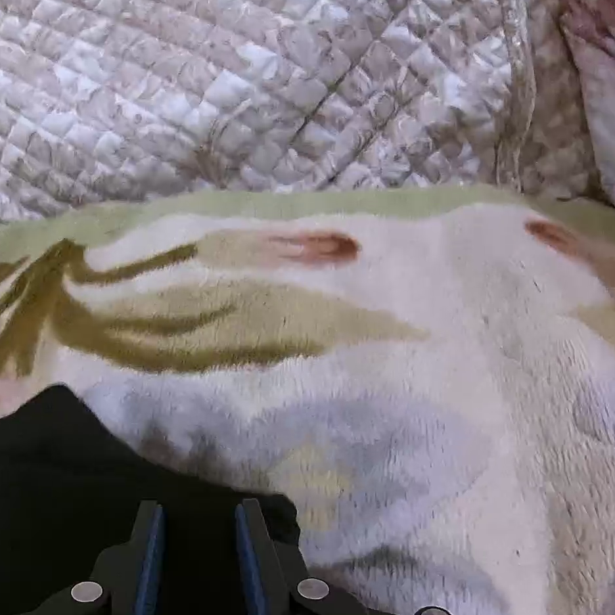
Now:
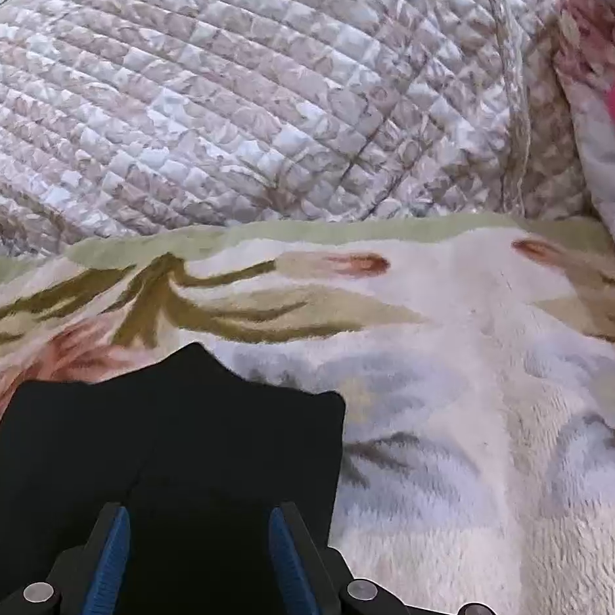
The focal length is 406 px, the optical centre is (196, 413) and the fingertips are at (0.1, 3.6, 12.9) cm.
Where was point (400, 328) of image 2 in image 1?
[385, 349]
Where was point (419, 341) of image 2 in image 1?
[414, 372]
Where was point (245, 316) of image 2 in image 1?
[148, 327]
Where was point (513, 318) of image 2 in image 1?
[550, 335]
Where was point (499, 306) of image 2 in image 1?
[525, 314]
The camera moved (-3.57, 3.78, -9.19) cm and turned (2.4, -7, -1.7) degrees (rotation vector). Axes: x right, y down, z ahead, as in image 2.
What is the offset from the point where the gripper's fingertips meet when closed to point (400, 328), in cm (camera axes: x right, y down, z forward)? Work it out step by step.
Match in image 1: (385, 349)
Lens distortion: too large to triangulate
Depth by eye ≈ 23.7 cm
Right of the camera ≈ 13.3 cm
Down from the camera ≈ -5.5 cm
Offset = (right, down, depth) - fingertips = (13.3, -5.5, 23.7) - (0.1, 3.6, 12.9) = (13.2, -9.1, 10.8) cm
Would closing now pinch that exact spot? no
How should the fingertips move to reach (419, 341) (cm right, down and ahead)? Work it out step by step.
Match in image 1: (414, 372)
Lens distortion: too large to triangulate
Depth by eye ≈ 22.7 cm
Right of the camera ≈ 14.2 cm
Down from the camera ≈ -4.6 cm
Offset = (right, down, depth) - fingertips = (14.2, -4.6, 22.7) - (0.1, 3.6, 12.9) = (14.1, -8.2, 9.8) cm
Would closing now pinch that exact spot? no
